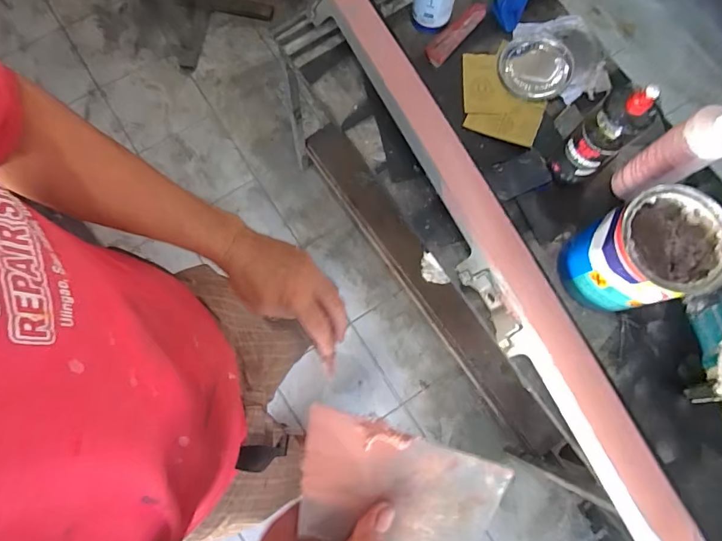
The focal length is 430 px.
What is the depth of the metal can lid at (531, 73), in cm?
91.2
